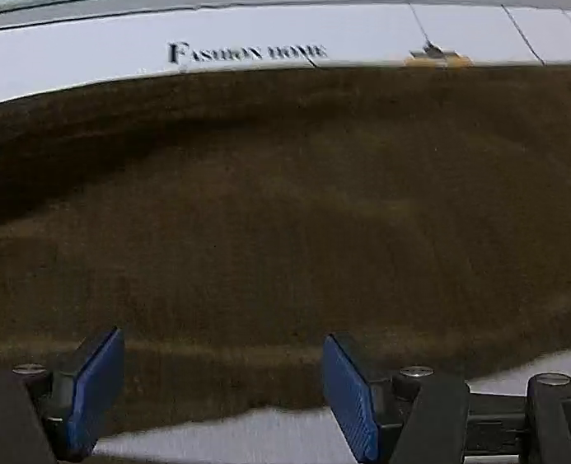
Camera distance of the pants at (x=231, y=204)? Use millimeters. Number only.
363
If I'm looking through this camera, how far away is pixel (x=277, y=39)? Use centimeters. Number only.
48.4
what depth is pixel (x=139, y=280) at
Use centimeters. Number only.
32.6
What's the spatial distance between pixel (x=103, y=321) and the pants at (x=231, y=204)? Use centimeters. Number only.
10.4
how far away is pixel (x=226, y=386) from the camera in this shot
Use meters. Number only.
0.289
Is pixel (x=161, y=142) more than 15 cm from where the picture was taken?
yes
